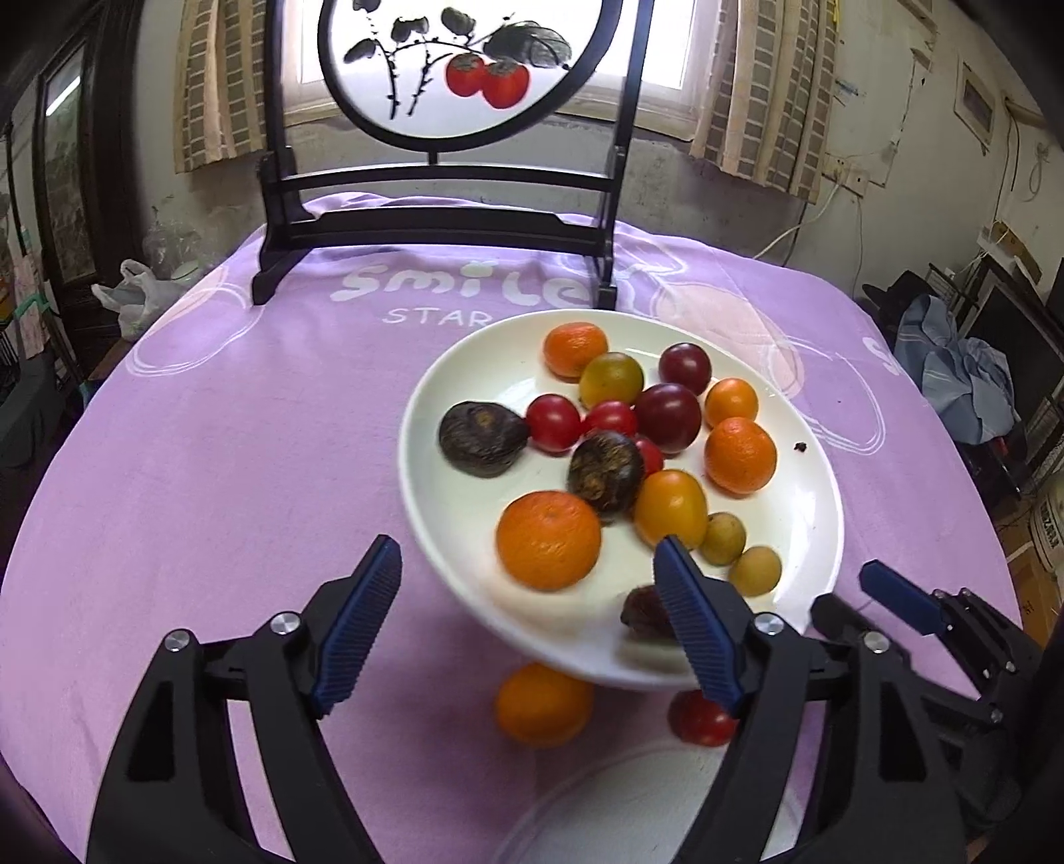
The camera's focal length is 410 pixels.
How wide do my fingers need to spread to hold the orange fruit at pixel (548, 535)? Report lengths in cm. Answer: It measures about 4.3 cm.
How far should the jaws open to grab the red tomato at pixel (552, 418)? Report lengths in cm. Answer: Around 2.8 cm, I'd say.
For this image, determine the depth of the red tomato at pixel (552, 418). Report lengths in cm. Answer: I'd say 21.6 cm.
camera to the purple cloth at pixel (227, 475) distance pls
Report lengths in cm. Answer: Its depth is about 19.8 cm.
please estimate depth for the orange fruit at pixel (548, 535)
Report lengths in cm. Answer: It's 15.8 cm away.
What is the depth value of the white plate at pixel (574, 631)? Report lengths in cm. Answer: Somewhere near 15.8 cm.
